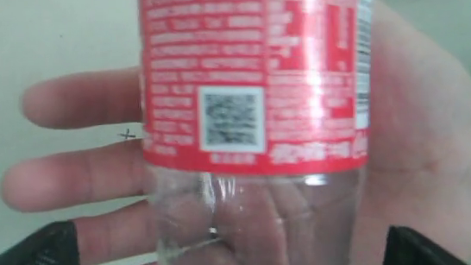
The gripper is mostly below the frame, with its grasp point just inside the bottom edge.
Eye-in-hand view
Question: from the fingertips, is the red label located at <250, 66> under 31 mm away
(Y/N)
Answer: N

